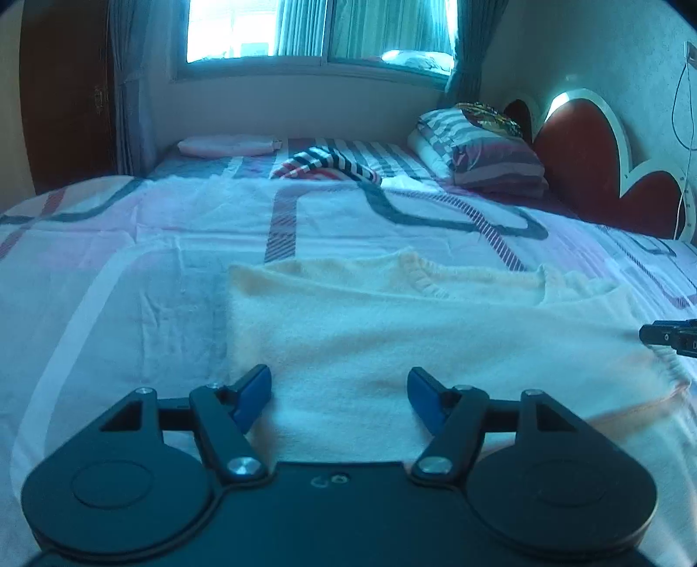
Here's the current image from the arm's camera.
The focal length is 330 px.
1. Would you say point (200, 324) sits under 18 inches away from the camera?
Yes
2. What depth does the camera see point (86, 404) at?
5.3 inches
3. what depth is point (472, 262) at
11.8 inches
